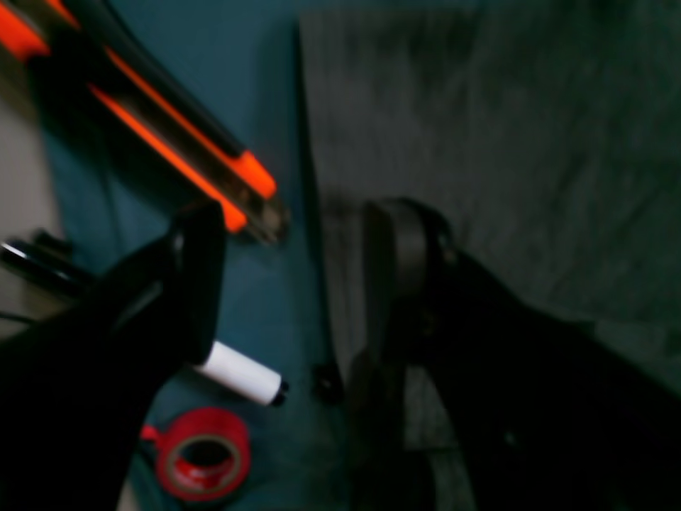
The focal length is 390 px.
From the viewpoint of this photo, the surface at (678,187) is 19.2cm away.
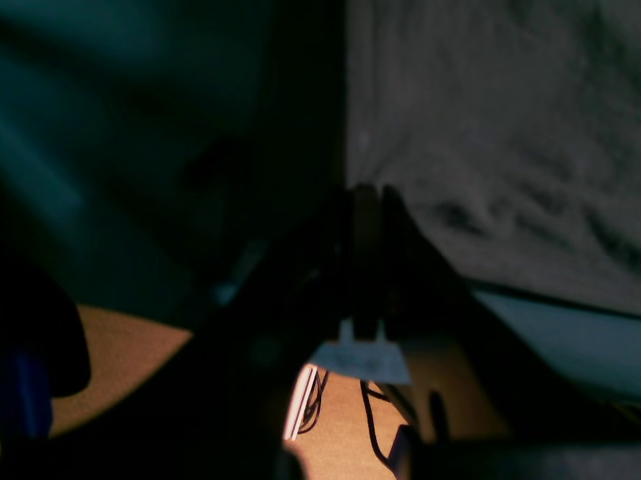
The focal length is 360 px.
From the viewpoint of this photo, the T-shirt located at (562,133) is 14.9cm away.
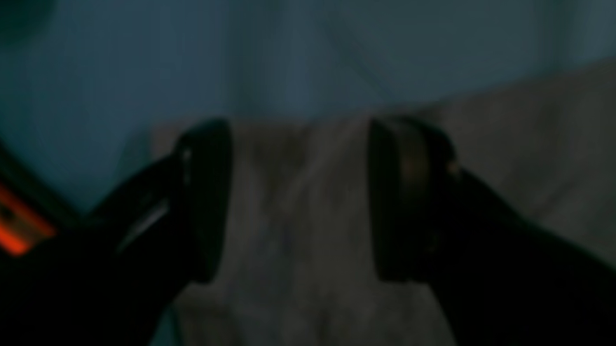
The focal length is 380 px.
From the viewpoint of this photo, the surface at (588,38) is 18.0cm away.
